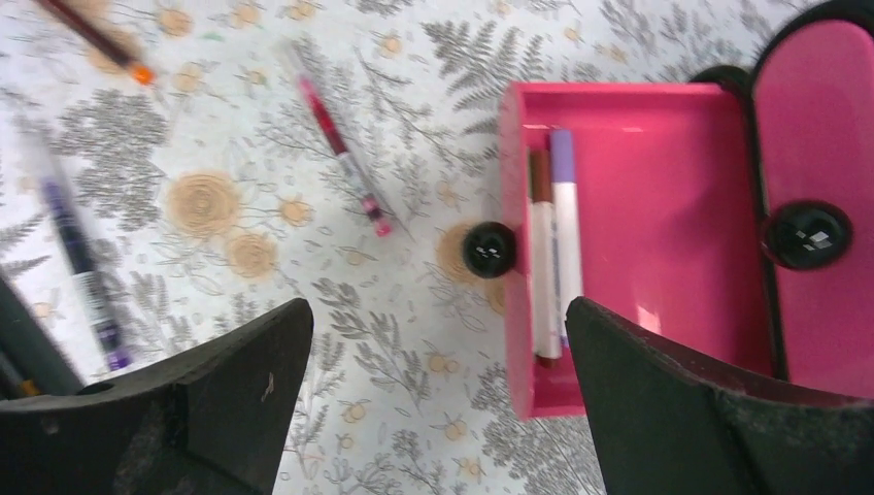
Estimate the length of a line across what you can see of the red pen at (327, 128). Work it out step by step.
Physical size ≈ 14.2 cm
Edges: (281, 44), (387, 234)
Size in pixels = √((387 - 281)² + (234 - 44)²) = 218 px
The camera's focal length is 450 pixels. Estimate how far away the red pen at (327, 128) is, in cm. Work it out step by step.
Depth = focal length × physical size / size in pixels = 450 × 14.2 / 218 = 29.3 cm
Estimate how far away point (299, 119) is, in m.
0.290
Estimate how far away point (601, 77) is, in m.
0.344
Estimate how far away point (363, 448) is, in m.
0.286
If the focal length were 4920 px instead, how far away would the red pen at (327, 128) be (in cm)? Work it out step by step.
Depth = focal length × physical size / size in pixels = 4920 × 14.2 / 218 = 320.5 cm
